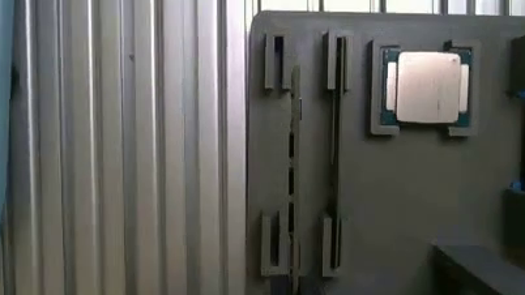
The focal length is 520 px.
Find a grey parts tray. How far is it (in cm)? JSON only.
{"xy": [355, 216], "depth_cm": 32.2}
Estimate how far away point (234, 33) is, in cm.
32.7
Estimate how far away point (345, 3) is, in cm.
32.5
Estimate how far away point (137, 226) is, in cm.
33.2
